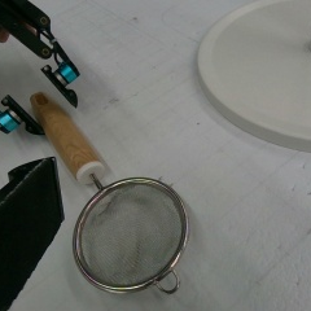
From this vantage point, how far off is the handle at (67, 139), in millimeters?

210 millimeters

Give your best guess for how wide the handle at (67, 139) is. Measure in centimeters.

2.4 centimeters

